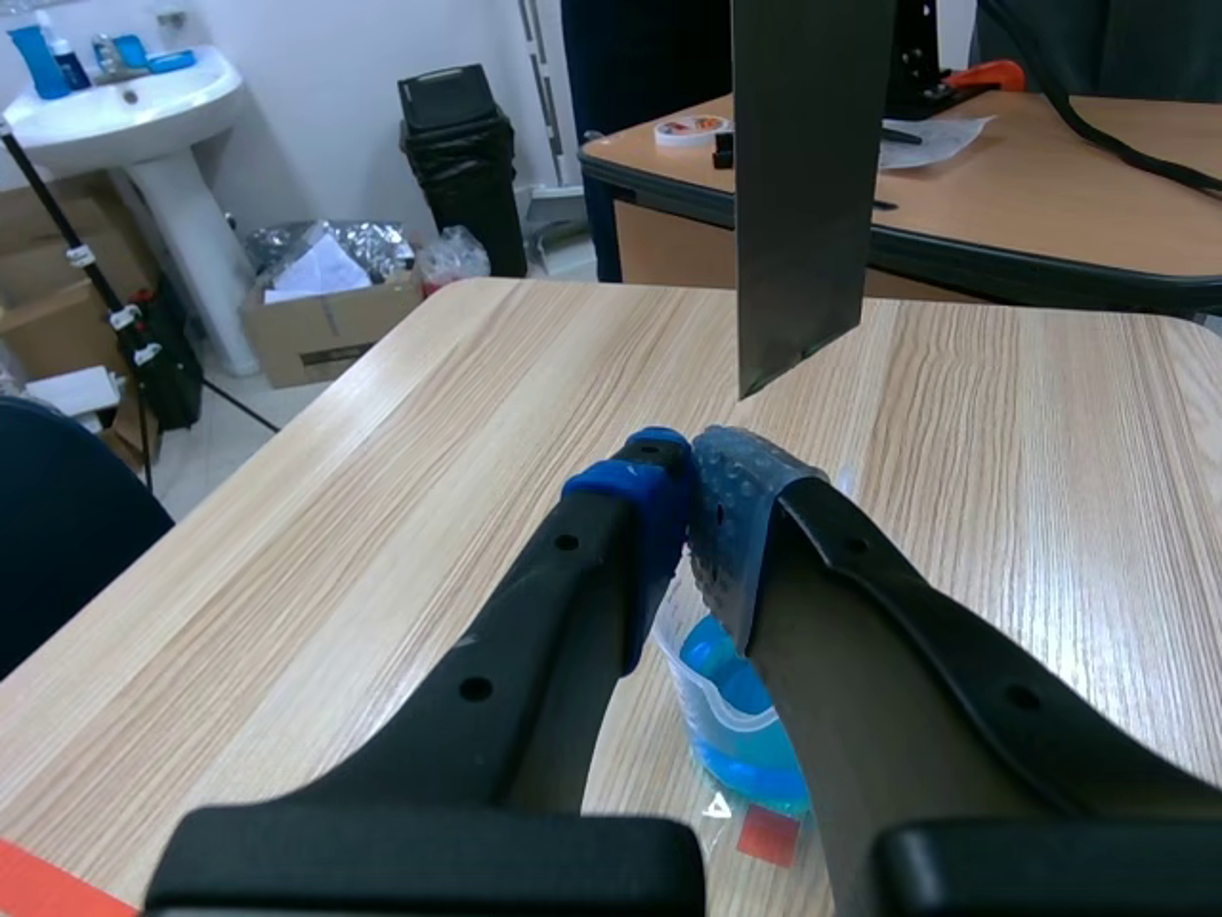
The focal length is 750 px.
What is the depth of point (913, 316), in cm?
54.3
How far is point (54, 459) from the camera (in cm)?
52.9
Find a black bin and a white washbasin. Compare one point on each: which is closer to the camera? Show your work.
Black bin: pixel (455, 138), depth ≈ 208.3 cm
White washbasin: pixel (149, 115), depth ≈ 180.4 cm
Comparison: 180.4 < 208.3
Closer to the camera: white washbasin
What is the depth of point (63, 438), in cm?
53.1
